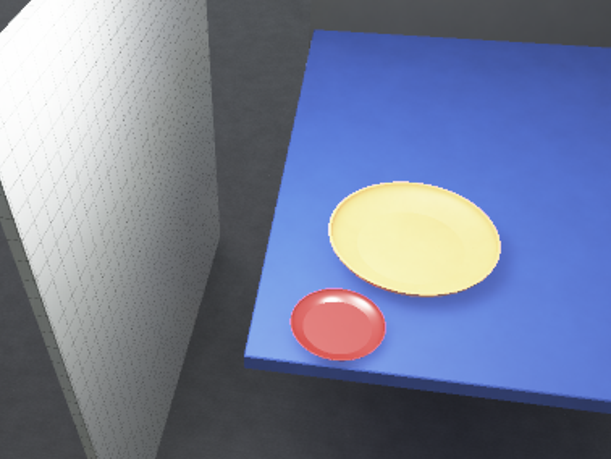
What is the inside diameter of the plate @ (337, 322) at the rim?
135 mm
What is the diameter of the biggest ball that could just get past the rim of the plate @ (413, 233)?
264 mm
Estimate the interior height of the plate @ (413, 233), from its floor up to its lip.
28 mm
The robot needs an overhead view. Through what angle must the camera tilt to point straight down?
49°
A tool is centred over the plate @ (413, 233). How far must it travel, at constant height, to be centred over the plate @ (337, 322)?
218 mm
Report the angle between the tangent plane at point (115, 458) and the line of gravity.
0°
